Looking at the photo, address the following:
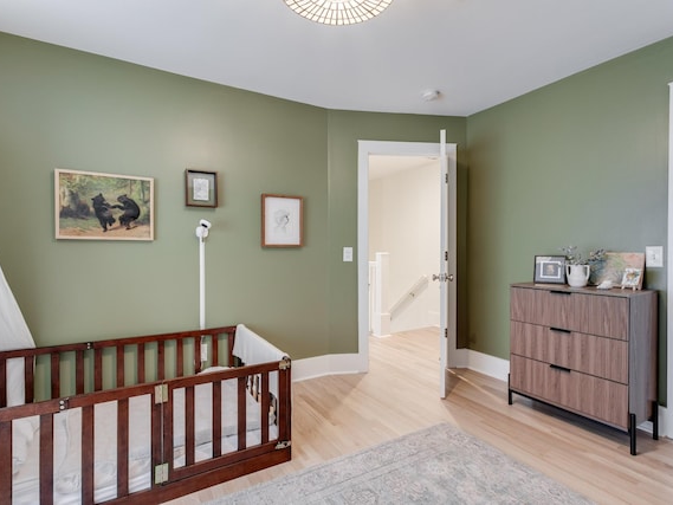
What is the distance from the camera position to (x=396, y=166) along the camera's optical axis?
5664 mm

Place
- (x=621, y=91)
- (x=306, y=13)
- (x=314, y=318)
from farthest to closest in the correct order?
(x=314, y=318) > (x=621, y=91) > (x=306, y=13)

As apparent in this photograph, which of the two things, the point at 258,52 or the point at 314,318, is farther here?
the point at 314,318

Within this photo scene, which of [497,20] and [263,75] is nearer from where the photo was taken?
[497,20]

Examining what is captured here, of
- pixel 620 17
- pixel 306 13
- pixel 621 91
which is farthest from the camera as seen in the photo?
pixel 621 91

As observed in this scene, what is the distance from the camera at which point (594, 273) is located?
2578 mm

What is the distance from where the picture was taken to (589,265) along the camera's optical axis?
257cm

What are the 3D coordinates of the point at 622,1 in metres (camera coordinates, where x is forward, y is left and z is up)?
(1.87, -1.47, 1.28)

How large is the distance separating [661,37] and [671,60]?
154 mm

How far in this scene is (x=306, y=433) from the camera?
91.3 inches

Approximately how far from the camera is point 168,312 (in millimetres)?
2673

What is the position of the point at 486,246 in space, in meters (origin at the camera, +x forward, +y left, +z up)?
(3.44, -1.41, 0.05)

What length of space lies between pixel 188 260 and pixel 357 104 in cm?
193

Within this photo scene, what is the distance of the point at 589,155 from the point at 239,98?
8.72ft

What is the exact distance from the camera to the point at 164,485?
5.63 ft

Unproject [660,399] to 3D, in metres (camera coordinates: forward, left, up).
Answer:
(2.27, -2.02, -0.91)

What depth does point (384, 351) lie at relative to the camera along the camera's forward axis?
4.21 meters

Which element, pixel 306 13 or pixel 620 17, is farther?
pixel 620 17

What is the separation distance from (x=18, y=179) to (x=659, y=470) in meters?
3.91

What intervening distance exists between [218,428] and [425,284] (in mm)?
4189

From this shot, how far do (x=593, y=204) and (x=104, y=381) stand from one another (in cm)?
355

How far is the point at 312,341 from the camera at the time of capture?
3.31 meters

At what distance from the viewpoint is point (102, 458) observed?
1.73m
